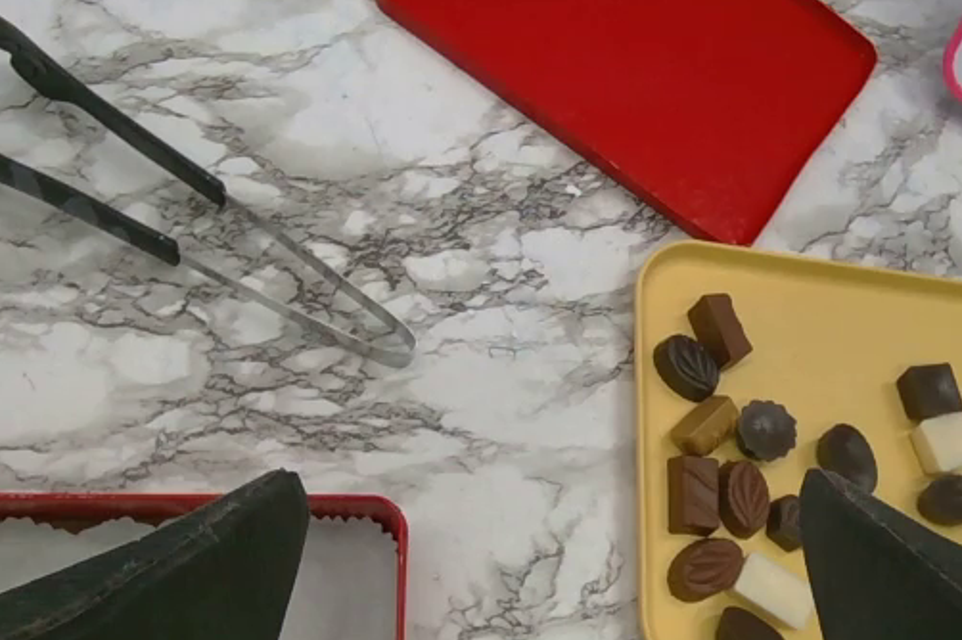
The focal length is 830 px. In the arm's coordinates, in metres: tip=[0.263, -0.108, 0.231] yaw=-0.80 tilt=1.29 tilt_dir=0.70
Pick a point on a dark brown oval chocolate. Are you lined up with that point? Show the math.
Dark brown oval chocolate: at (704, 573)
Going straight down, the gripper lands at: (440, 634)
Error right in the image ≈ 0.111 m
Error up in the image ≈ 0.026 m
Image right, in the arm's axes = (cos(yaw), sin(yaw)) = (cos(-0.80), sin(-0.80)) = (0.697, -0.717)
Image up, in the arm's axes = (-sin(yaw), cos(yaw)) = (0.717, 0.697)
Move = error right × image right + error up × image up = 0.111 × (0.697, -0.717) + 0.026 × (0.717, 0.697) = (0.096, -0.061) m
New position = tip + move = (0.263, -0.108) + (0.096, -0.061) = (0.359, -0.169) m
Distance to move = √(0.096² + (-0.061)²) = 0.114 m
Lined up (within 0.02 m)? 0.114 ≥ 0.02, so no
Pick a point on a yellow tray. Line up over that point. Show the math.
Yellow tray: at (844, 324)
Going straight down, the gripper lands at: (440, 634)
Error right in the image ≈ 0.205 m
Error up in the image ≈ 0.165 m
Image right, in the arm's axes = (cos(yaw), sin(yaw)) = (cos(-0.80), sin(-0.80)) = (0.697, -0.717)
Image up, in the arm's axes = (-sin(yaw), cos(yaw)) = (0.717, 0.697)
Move = error right × image right + error up × image up = 0.205 × (0.697, -0.717) + 0.165 × (0.717, 0.697) = (0.261, -0.032) m
New position = tip + move = (0.263, -0.108) + (0.261, -0.032) = (0.524, -0.140) m
Distance to move = √(0.261² + (-0.032)²) = 0.263 m
Lined up before moving (within 0.02 m)? 0.263 ≥ 0.02, so no
